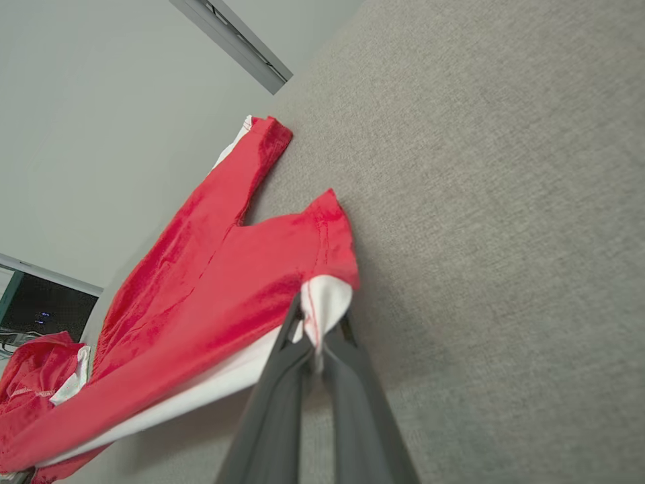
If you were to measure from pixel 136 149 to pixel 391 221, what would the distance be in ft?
2.427

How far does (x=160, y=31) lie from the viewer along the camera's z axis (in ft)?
2.080

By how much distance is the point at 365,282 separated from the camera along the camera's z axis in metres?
0.180

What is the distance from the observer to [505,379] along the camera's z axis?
0.395ft

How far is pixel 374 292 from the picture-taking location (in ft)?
0.570

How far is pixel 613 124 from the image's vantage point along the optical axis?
139mm

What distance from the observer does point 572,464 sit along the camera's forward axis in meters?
0.098

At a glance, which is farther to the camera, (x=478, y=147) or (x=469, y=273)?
(x=478, y=147)

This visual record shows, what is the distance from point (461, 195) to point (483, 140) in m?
0.032

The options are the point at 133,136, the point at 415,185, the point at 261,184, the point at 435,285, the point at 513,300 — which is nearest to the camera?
the point at 513,300

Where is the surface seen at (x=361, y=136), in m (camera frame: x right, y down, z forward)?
(0.026, -0.073, 0.236)

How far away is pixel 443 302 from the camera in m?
0.149

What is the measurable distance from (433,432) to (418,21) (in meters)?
0.278

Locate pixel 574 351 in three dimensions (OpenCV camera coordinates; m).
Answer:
(0.087, 0.038, 0.112)

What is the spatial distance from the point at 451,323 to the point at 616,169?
8.7cm

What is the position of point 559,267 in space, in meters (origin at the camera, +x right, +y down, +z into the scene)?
(0.091, 0.010, 0.127)

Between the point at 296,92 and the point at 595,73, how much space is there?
0.832 ft

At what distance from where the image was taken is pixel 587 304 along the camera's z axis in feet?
0.380

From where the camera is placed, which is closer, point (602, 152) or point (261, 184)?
point (602, 152)

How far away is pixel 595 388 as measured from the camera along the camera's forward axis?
104 millimetres

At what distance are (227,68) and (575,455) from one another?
78.9 centimetres

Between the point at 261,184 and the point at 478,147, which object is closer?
the point at 478,147

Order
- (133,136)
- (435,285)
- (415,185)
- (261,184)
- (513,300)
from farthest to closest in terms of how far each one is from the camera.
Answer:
(133,136), (261,184), (415,185), (435,285), (513,300)
